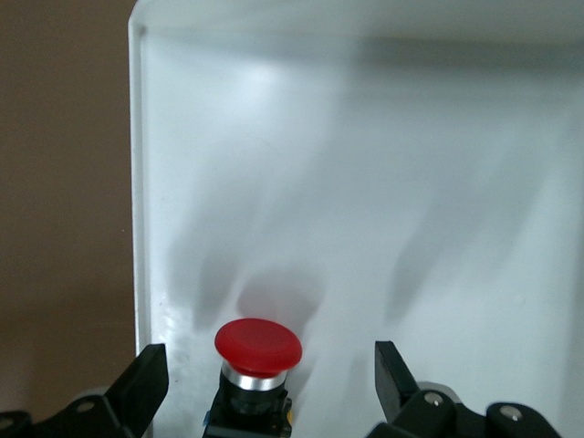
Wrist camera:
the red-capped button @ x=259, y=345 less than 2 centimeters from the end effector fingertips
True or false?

False.

